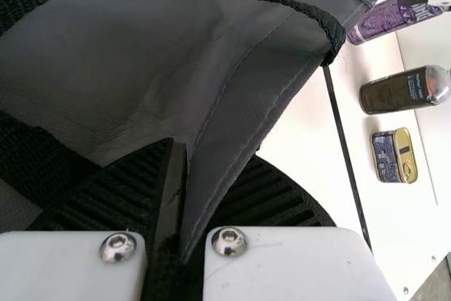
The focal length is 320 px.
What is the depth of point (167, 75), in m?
0.23
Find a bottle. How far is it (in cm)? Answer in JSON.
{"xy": [428, 85], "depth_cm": 49.0}
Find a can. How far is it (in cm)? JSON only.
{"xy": [392, 147], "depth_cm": 55.0}
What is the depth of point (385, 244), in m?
0.56
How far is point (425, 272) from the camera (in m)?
0.62
